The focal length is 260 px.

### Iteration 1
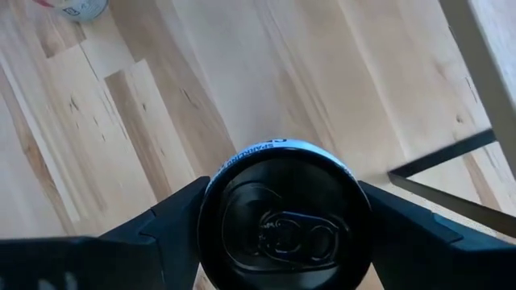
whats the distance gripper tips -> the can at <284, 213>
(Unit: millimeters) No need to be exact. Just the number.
30

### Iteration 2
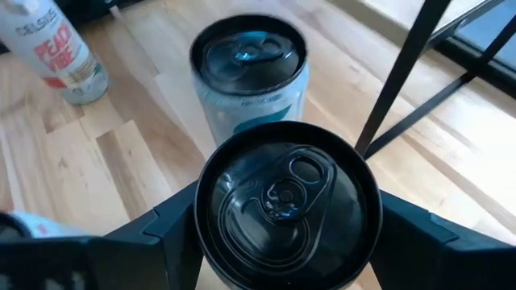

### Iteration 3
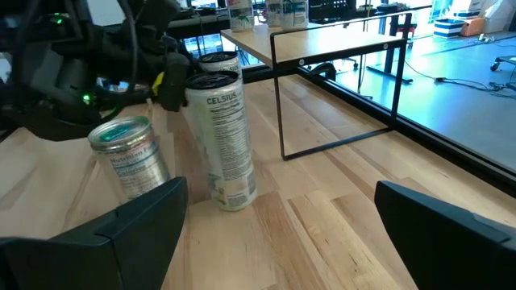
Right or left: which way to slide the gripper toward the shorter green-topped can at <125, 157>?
left
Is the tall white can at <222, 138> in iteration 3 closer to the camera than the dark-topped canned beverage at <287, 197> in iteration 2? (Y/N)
N
